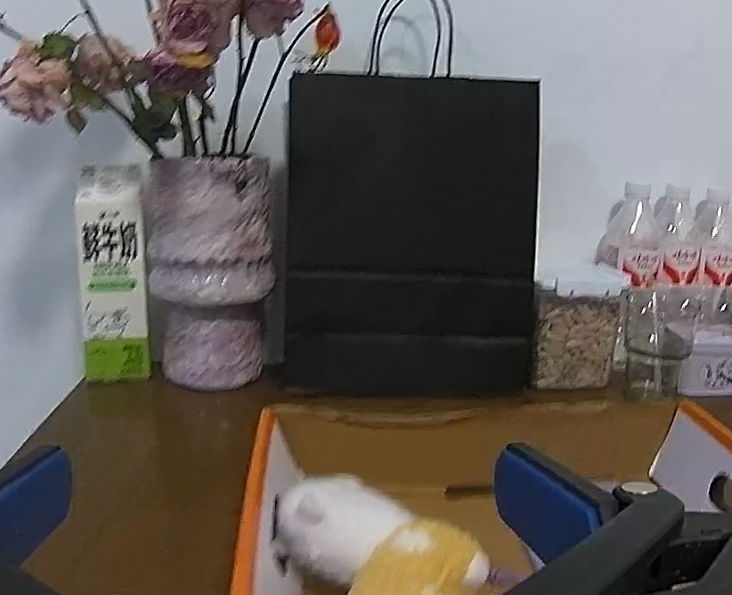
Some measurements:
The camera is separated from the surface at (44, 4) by 68.8 cm.
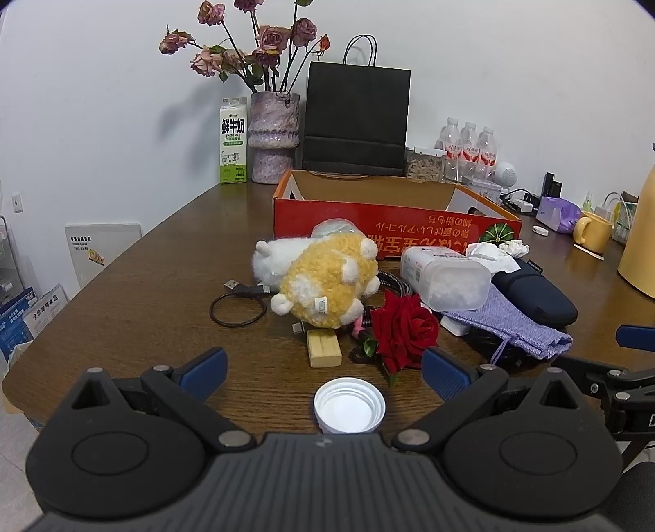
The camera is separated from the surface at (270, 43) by 51.6 cm.
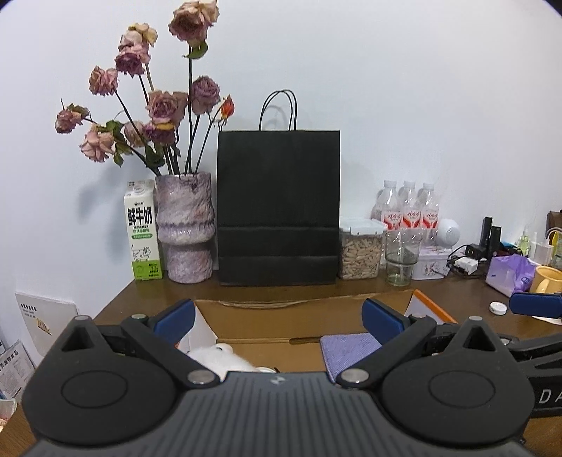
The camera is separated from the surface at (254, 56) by 55.2 cm.
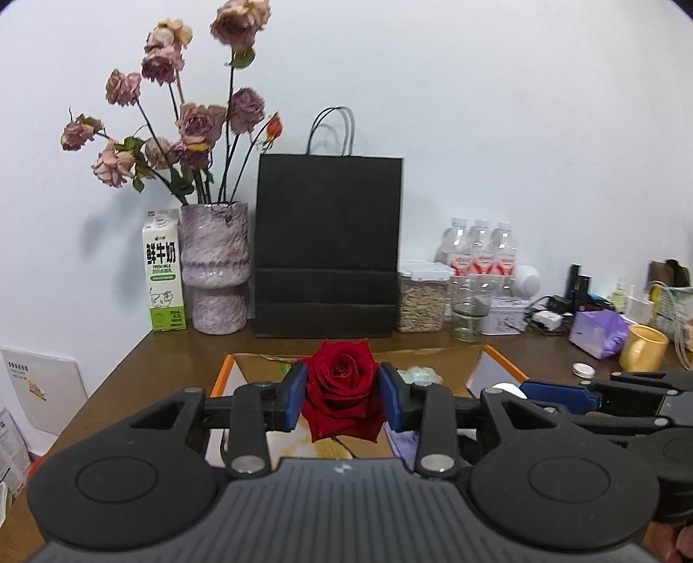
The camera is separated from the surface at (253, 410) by 8.3 cm.
